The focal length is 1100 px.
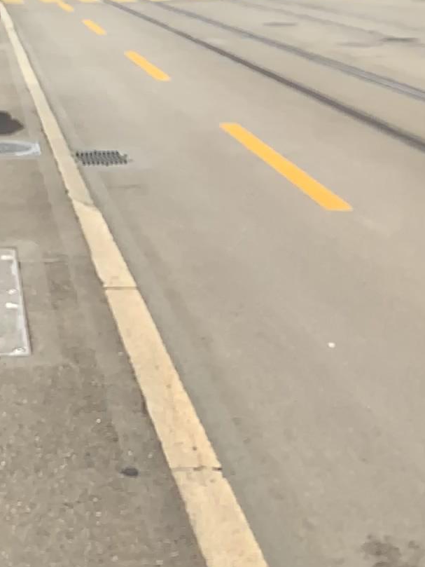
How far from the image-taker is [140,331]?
4207mm

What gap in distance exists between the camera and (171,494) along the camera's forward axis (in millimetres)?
3045

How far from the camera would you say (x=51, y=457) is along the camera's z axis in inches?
126

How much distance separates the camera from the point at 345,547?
295cm

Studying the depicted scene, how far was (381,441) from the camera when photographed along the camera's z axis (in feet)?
11.7

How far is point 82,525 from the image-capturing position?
2837 millimetres

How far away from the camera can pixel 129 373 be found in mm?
3833

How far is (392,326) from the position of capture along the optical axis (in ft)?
14.7
